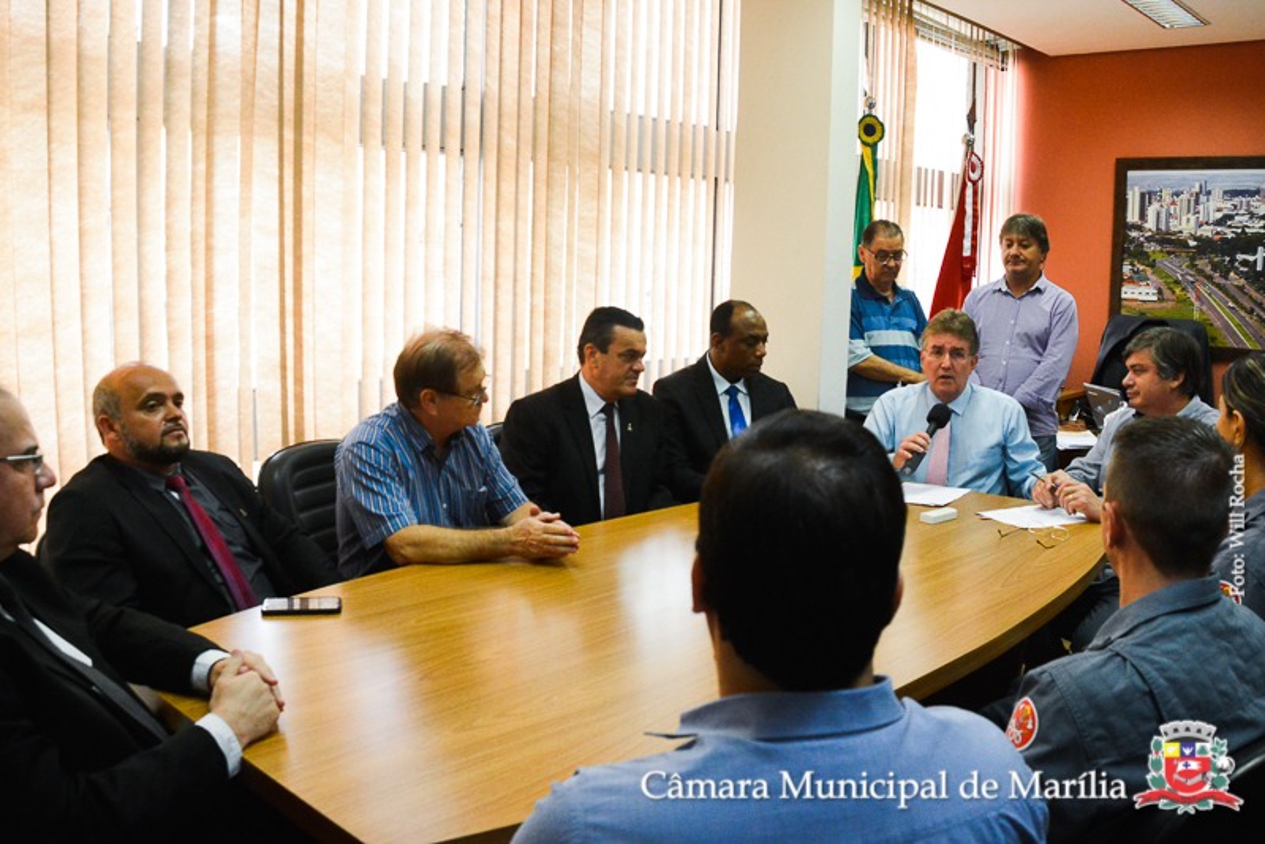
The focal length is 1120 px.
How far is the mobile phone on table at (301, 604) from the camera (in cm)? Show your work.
Endpoints: (260, 606), (342, 605)
Real size ≈ 17.5 cm
Apparent size = √((342 − 260)² + (606 − 605)²) = 82 px
Distance = focal length × real size / apparent size = 1120 × 17.5 / 82 = 239.0 cm
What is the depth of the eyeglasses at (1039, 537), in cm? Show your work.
Endpoints: (999, 537), (1068, 538)
Real size ≈ 20.8 cm
Apparent size = √((1068 − 999)² + (538 − 537)²) = 69 px
Distance = focal length × real size / apparent size = 1120 × 20.8 / 69 = 337.6 cm
